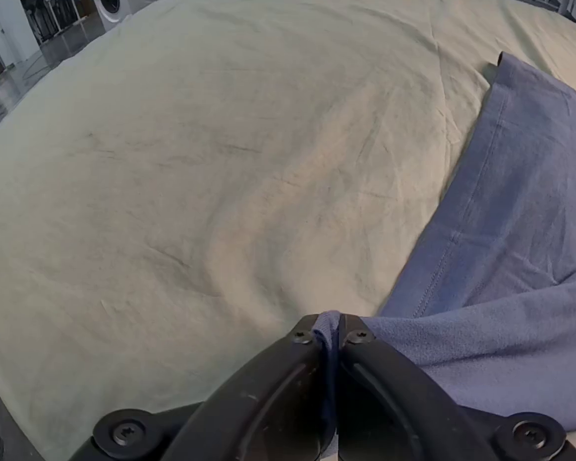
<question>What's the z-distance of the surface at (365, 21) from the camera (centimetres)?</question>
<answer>approx. 34.2 centimetres</answer>
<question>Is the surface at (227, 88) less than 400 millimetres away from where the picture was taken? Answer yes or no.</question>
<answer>yes</answer>
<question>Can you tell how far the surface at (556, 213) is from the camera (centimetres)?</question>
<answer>approx. 14.2 centimetres</answer>
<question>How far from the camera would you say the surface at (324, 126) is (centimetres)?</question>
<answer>approx. 22.3 centimetres</answer>
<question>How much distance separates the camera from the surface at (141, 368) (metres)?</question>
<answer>approx. 0.147 metres</answer>
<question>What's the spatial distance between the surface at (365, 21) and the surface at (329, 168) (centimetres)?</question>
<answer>approx. 31.8 centimetres</answer>
